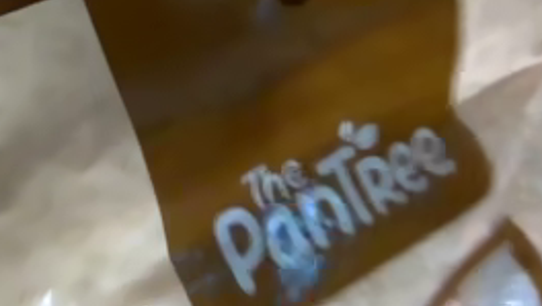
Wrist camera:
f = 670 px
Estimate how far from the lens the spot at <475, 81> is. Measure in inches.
The depth is 5.7in.
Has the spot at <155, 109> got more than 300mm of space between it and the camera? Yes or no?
No.
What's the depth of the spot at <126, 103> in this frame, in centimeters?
Close to 10.8cm.
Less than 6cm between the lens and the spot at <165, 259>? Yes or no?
No.
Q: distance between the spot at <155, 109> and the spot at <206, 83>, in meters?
Approximately 0.010m.
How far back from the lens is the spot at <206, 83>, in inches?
Estimated at 4.5in.
